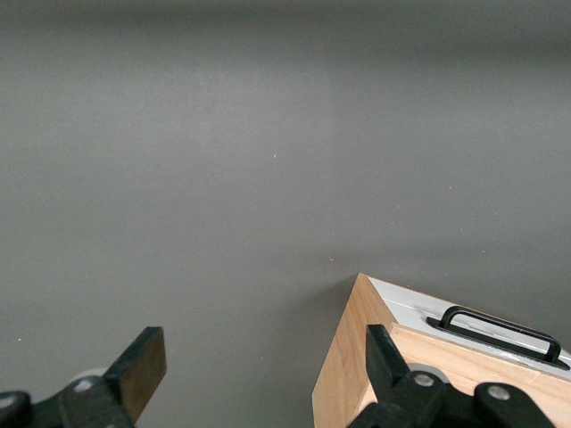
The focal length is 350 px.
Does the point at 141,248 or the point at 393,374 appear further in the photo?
the point at 141,248

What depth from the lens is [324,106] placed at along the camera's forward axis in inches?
22.56

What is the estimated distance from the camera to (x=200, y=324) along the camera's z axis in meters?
0.629

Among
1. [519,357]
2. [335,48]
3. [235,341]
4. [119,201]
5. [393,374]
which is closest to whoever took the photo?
[393,374]

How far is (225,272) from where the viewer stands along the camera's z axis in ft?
2.017

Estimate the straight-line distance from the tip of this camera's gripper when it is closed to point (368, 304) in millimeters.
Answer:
380

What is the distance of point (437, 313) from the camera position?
0.517 metres

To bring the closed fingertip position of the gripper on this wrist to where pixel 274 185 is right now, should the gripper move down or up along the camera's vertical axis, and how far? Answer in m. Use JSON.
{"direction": "up", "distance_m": 0.117}

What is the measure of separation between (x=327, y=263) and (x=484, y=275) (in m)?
0.283

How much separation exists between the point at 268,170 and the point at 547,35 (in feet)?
1.650

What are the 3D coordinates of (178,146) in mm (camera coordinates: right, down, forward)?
(-185, -120, 583)

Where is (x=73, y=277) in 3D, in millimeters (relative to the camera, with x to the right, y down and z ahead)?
(-386, 108, 616)

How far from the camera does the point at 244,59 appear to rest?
562mm

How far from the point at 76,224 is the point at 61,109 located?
7.70 inches

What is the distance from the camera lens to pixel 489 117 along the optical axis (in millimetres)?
575

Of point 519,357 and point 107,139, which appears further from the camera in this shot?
point 107,139

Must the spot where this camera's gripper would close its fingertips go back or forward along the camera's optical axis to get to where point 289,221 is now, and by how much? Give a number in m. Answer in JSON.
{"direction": "forward", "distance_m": 0.437}

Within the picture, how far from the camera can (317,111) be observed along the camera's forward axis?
0.574 metres

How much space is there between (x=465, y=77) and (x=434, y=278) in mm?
346

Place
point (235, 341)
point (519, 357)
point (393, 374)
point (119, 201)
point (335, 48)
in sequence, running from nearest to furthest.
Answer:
point (393, 374) < point (519, 357) < point (335, 48) < point (119, 201) < point (235, 341)

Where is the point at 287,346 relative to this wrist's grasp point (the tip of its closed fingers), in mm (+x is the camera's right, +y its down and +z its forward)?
(9, 175, 471)

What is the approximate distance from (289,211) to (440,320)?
0.286 meters

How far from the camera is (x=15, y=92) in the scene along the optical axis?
0.570 metres

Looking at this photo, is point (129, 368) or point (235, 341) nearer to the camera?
point (129, 368)

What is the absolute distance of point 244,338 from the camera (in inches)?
24.93

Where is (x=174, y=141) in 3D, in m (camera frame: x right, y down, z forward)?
(-0.192, -0.129, 0.581)

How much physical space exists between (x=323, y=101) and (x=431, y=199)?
0.250m
